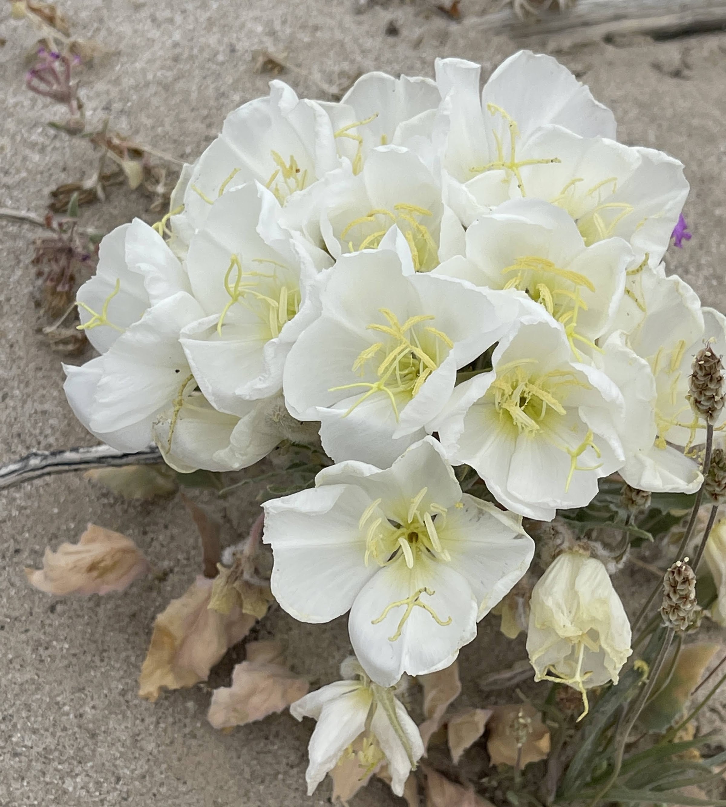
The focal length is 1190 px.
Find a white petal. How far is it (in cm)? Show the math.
Location: (318, 551)
Edge pixels: (315, 620), (319, 488)
Size in pixels = √((319 − 315)² + (620 − 488)²) = 132 px
True size ≈ 3.5 cm
Depth = focal length × true size / size in pixels = 1190 × 3.5 / 132 = 31.6 cm
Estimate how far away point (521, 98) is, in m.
0.350
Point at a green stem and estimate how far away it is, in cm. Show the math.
Location: (687, 528)
Edge pixels: (634, 629), (711, 426)
Size in pixels = √((711 − 634)² + (629 − 426)²) = 217 px
True size ≈ 5.7 cm
Depth = focal length × true size / size in pixels = 1190 × 5.7 / 217 = 31.3 cm
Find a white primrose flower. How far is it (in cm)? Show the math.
Location: (394, 558)
Edge pixels: (263, 537), (517, 580)
Size in pixels = √((517 − 263)² + (580 − 537)²) = 258 px
True size ≈ 6.8 cm
Depth = focal length × true size / size in pixels = 1190 × 6.8 / 258 = 31.4 cm
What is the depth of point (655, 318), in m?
0.326
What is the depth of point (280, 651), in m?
0.419
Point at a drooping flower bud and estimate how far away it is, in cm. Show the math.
Location: (577, 624)
Edge pixels: (570, 552), (583, 715)
Size in pixels = √((583 − 570)² + (715 − 552)²) = 164 px
True size ≈ 4.4 cm
Depth = focal length × true size / size in pixels = 1190 × 4.4 / 164 = 31.9 cm
